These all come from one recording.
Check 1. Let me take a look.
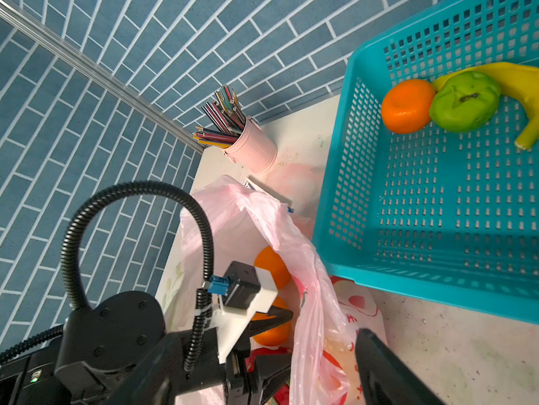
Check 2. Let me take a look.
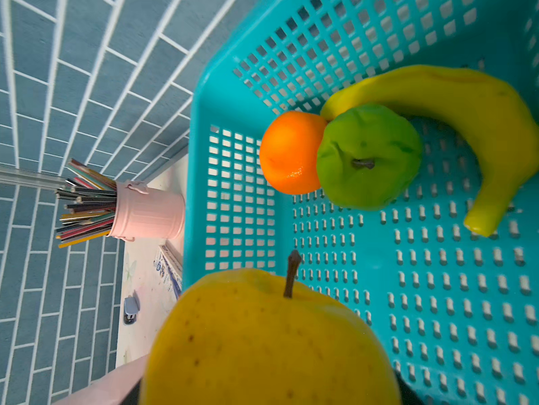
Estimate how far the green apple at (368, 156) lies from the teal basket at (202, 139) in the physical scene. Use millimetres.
My estimate is 155 mm.

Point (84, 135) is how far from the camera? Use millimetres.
Its depth is about 463 mm.

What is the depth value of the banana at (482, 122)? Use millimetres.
It's 136 mm away.

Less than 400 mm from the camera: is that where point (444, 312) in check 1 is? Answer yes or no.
yes

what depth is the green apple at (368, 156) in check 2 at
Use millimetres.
Looks like 145 mm.

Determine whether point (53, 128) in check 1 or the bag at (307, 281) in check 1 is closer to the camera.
It looks like the bag at (307, 281) in check 1 is nearer.

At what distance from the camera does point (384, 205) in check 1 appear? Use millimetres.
It's roughly 363 mm from the lens.

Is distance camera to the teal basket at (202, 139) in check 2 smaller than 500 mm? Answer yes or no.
yes

